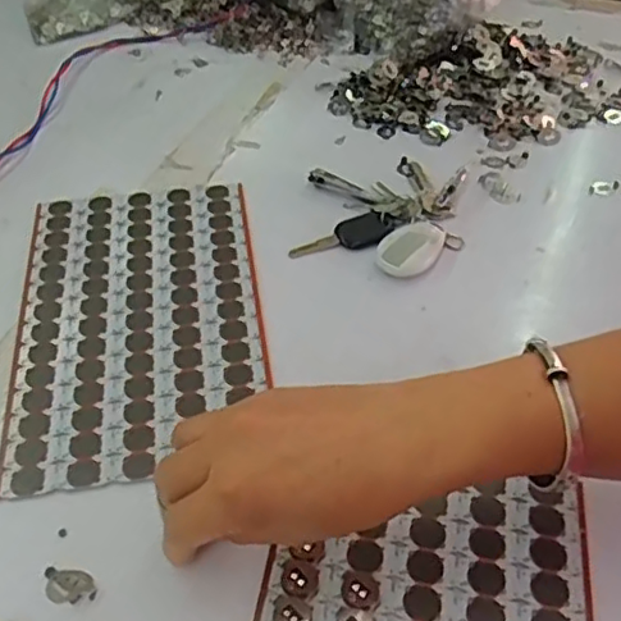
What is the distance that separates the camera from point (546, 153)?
594mm

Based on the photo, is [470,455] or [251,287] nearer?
[470,455]

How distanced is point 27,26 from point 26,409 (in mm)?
494

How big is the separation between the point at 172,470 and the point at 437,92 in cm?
45.8

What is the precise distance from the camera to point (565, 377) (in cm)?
31.6

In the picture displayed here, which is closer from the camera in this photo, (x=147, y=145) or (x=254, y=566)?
(x=254, y=566)

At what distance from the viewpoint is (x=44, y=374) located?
44.2cm

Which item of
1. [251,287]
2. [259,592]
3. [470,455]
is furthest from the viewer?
[251,287]

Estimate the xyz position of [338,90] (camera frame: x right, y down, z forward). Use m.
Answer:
(0.026, -0.203, 0.663)

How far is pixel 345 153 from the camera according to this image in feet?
1.963

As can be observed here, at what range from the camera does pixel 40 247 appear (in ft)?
1.701

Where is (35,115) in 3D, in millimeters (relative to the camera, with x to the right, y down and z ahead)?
(-244, -173, 635)

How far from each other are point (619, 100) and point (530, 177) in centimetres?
15.0

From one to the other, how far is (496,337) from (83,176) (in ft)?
1.134

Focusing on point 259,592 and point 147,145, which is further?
point 147,145

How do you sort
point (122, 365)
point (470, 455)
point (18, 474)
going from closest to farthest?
point (470, 455), point (18, 474), point (122, 365)

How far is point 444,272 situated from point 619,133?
0.780 feet

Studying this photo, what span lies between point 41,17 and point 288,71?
27.7cm

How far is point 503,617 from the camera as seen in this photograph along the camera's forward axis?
13.60 inches

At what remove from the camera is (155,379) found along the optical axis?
440mm

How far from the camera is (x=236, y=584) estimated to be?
356mm

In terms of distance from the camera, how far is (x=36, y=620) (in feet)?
1.129

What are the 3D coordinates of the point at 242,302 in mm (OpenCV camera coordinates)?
(-45, -5, 482)
